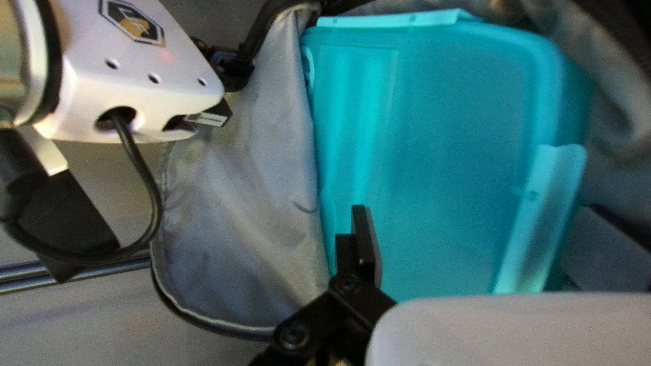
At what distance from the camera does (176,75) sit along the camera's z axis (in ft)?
0.642

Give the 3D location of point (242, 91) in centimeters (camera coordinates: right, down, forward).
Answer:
(-6.9, -8.5, 29.9)

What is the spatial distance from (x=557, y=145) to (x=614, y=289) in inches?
2.12

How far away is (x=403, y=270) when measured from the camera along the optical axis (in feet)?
0.657

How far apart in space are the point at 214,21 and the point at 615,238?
626 millimetres

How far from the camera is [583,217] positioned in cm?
13.8

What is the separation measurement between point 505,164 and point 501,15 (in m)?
0.069

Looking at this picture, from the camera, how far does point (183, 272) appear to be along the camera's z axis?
10.61 inches

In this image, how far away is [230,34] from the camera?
0.605 metres

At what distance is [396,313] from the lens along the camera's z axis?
0.075 meters

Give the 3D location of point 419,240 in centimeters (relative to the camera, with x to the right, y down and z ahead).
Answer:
(5.1, 2.6, 18.5)

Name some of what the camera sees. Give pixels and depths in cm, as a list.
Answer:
- lunch box (441, 135): 16.4 cm

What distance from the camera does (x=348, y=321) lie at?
97 mm

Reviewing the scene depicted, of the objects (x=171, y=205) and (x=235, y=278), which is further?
(x=171, y=205)

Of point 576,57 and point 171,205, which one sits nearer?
point 576,57

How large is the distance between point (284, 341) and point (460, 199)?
4.17 inches

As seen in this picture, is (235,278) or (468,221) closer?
(468,221)

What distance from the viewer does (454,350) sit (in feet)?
0.218
